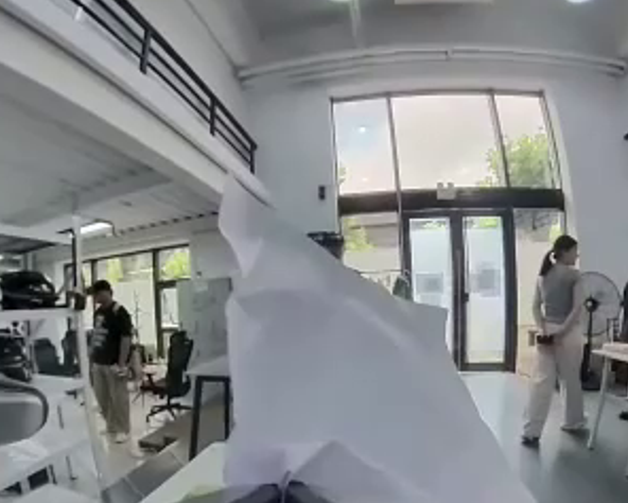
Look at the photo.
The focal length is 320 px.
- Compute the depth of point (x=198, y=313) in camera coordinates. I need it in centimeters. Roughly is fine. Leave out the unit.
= 509
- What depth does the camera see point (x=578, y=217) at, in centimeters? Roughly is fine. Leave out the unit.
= 456
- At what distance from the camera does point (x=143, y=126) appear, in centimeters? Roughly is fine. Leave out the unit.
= 248
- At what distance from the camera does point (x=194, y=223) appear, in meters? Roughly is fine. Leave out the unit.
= 5.69
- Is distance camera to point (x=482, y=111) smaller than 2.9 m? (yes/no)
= no
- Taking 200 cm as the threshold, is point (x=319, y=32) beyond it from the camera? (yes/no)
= yes
